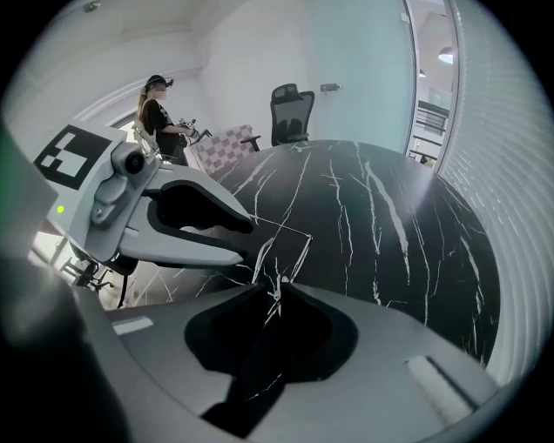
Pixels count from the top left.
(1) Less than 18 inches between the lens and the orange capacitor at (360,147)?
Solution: There isn't an orange capacitor in this view.
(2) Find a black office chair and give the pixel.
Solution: (289,109)
